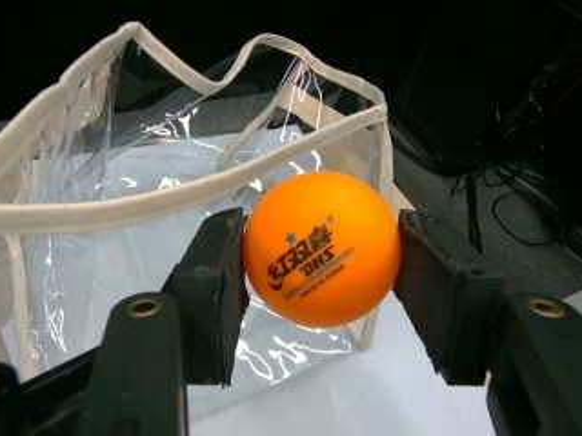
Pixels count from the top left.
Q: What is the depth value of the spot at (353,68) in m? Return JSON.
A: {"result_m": 1.43}
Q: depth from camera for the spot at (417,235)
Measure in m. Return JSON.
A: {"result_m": 0.08}
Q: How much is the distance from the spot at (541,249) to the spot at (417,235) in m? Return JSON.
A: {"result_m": 1.67}
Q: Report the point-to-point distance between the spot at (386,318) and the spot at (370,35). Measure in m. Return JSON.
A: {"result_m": 1.23}
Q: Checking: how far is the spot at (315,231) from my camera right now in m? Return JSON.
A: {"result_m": 0.08}
